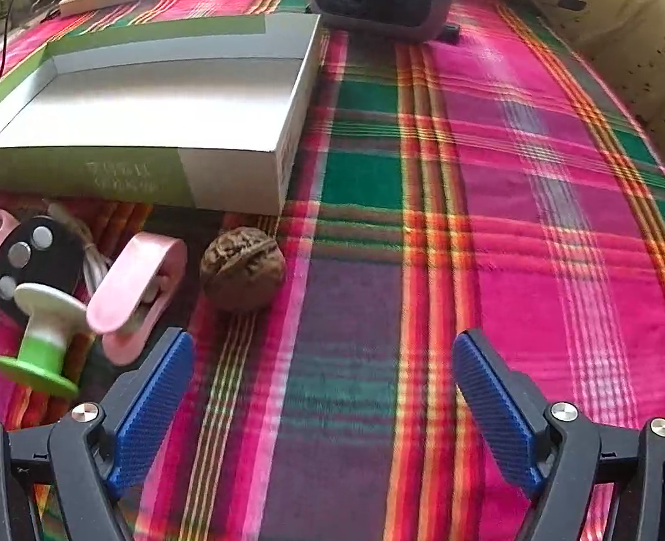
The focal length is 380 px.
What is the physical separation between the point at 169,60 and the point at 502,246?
0.256 m

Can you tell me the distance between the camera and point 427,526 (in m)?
0.095

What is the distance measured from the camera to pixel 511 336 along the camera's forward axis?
13.2 centimetres

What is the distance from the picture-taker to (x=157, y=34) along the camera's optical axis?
216 millimetres

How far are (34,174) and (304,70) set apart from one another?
5.85 inches

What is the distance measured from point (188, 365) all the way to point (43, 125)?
219mm

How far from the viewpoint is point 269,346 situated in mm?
128

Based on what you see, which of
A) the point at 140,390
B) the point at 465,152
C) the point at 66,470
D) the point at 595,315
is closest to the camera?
the point at 66,470

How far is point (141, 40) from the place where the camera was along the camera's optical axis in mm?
220

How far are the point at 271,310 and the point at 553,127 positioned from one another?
21.2cm

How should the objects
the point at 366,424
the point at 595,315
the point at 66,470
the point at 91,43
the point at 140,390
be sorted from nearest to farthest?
1. the point at 66,470
2. the point at 140,390
3. the point at 366,424
4. the point at 595,315
5. the point at 91,43

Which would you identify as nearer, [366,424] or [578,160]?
[366,424]

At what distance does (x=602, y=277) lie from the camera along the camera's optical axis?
0.480 feet

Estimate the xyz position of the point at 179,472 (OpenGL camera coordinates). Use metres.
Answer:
(-0.047, -0.065, -0.102)

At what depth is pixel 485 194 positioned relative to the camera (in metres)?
0.171

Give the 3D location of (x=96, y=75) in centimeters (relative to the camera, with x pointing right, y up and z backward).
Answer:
(-18.7, 15.0, -23.1)

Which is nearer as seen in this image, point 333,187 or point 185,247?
point 185,247

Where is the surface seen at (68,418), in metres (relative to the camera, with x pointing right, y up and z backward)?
(-0.056, -0.034, -0.065)

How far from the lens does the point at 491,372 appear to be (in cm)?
9.1

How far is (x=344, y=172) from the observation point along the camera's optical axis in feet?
0.576

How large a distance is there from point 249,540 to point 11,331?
128 millimetres
